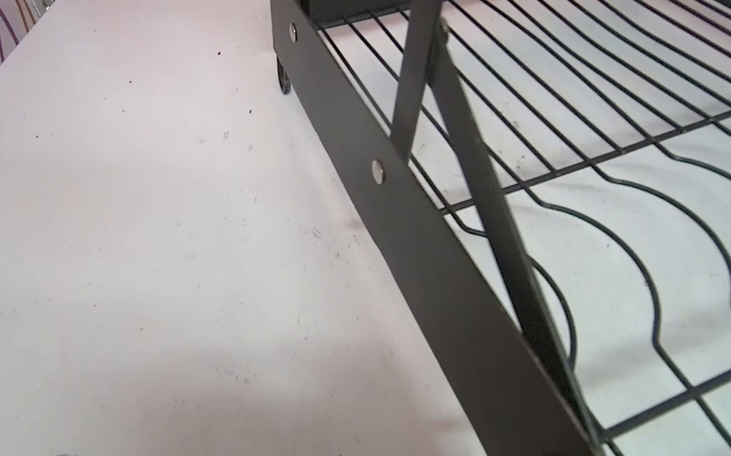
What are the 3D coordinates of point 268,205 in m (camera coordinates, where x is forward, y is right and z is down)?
(0.221, -0.049, -0.010)

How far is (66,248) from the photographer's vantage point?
0.651 feet

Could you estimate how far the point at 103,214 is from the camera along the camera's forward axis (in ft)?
0.694

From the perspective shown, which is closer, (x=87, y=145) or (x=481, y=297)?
(x=481, y=297)

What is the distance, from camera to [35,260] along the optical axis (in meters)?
0.193

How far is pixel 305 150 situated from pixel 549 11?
0.194m

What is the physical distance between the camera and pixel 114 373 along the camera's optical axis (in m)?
0.167

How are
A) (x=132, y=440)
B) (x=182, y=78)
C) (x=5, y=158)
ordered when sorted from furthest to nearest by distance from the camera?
(x=182, y=78) > (x=5, y=158) > (x=132, y=440)

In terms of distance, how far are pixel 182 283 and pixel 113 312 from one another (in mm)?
30

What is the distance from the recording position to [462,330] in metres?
0.136

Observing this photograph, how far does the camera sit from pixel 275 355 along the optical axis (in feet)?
0.583

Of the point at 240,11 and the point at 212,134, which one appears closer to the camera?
the point at 212,134

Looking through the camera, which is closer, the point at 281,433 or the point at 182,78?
the point at 281,433

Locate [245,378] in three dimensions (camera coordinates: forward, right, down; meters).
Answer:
(0.171, -0.047, 0.054)

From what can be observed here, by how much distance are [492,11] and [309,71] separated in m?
0.176

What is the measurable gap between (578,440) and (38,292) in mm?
205

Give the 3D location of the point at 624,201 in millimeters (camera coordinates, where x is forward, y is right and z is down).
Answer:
(213, 108, -11)

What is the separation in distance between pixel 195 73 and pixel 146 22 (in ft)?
0.260

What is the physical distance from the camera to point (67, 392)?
0.161 metres

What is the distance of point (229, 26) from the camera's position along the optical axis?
322 millimetres

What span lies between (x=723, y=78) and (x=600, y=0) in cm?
9.3

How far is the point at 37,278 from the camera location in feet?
0.616

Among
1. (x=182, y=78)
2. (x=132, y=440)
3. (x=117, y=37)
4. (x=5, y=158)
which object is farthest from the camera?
(x=117, y=37)
